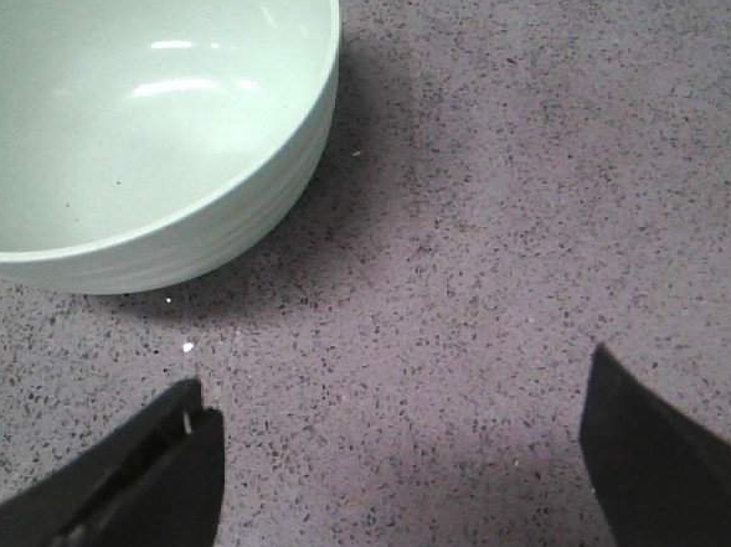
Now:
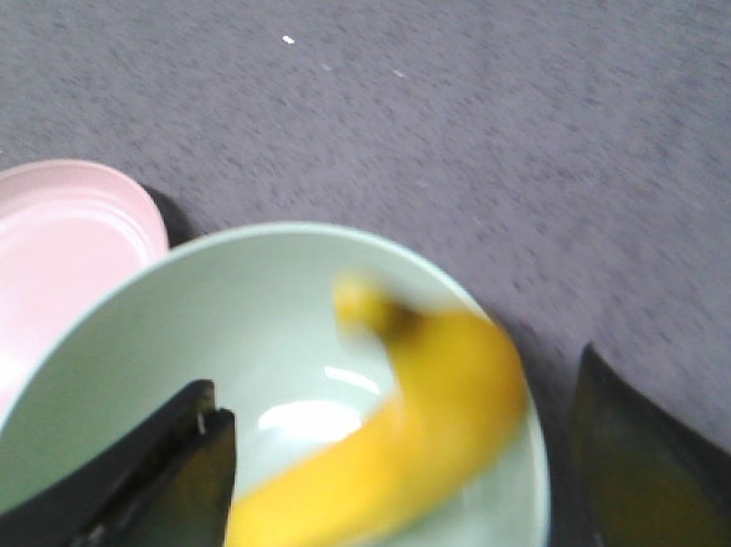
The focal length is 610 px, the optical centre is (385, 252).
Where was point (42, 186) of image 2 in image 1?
out of view
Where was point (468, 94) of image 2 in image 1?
out of view
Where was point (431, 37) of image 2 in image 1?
out of view
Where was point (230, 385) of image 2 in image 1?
[65, 99]
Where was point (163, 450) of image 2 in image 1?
on the gripper
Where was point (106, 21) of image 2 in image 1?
out of view
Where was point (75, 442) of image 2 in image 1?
out of view
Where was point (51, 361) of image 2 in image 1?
out of view
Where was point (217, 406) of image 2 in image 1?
on the gripper
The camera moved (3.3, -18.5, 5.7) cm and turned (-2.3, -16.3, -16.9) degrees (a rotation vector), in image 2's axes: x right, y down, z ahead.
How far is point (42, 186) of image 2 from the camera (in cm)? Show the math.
Same point in image 1: out of view, so can't triangulate
Estimated depth: about 38.7 cm
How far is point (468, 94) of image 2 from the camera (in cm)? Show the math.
Same point in image 1: out of view, so can't triangulate
Estimated depth: about 38.9 cm
